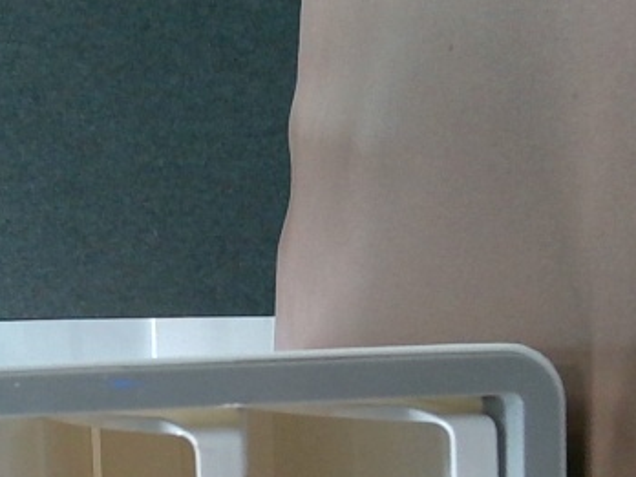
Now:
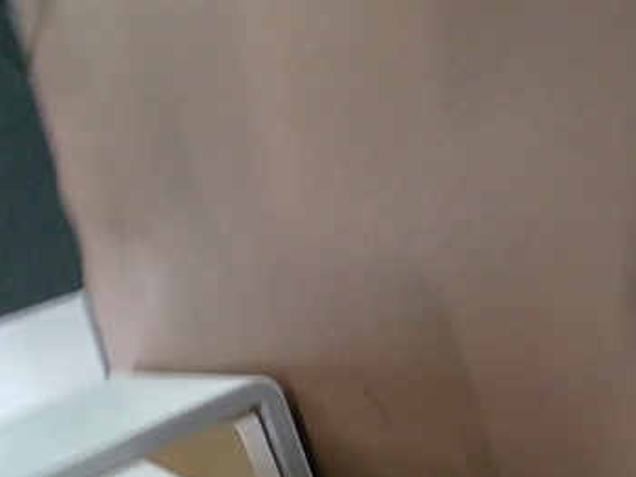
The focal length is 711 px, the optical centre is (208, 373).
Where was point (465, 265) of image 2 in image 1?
out of view
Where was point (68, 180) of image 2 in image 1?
[305, 98]
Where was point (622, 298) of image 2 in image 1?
out of view
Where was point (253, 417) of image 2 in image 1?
[482, 419]
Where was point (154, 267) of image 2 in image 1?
[380, 193]
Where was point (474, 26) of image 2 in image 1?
out of view
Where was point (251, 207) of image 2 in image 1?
out of view
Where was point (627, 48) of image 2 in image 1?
out of view
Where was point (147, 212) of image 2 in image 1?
[400, 98]
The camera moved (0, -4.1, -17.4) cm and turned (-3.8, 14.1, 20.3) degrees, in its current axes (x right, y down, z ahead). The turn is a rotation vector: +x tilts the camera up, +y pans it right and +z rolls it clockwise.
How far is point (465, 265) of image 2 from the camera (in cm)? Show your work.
Same point in image 1: out of view, so can't triangulate
Depth by eye ≈ 21.5 cm
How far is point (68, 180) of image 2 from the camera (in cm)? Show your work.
Same point in image 1: (305, 98)
Lens distortion: small
Corrected for the turn = (305, 98) rotated by (3.8, -14.1, -20.3) degrees = (18, 53)
Shift in y = 53 - 180 = -127 px
Pixels from centre = 53 - 373 = -320 px
Depth = (focal length · move down - pixels from centre · move ahead) / shift = (711 · (-4.1) - (-320) · (-17.4)) / (-127) = (-2915.1 - 5568) / (-127) = -8483.1 / (-127) = 66.8 cm
